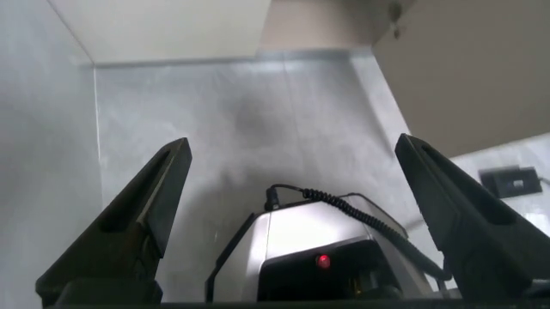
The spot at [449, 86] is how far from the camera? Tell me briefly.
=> Looks like 66.5 centimeters.
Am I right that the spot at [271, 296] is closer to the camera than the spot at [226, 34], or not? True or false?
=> True.
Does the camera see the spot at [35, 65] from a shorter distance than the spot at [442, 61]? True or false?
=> True.
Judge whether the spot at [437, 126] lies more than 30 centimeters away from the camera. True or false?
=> True.
